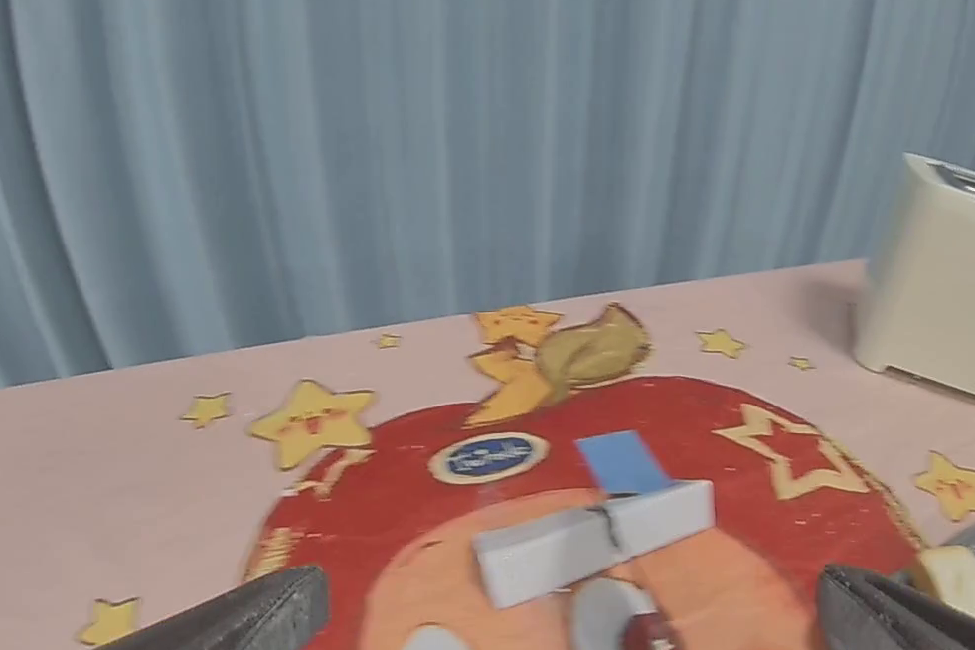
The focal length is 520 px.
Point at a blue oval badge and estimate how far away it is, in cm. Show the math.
Location: (491, 456)
Edge pixels: (431, 469), (548, 446)
Apparent size = √((548 − 431)² + (469 − 446)²) = 119 px
Real size ≈ 7.0 cm
Distance from the camera = focal length × real size ÷ apparent size = 520 × 7.0 ÷ 119 = 30.6 cm
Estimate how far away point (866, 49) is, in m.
1.005
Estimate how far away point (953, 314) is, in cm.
33.1
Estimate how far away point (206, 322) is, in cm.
81.1
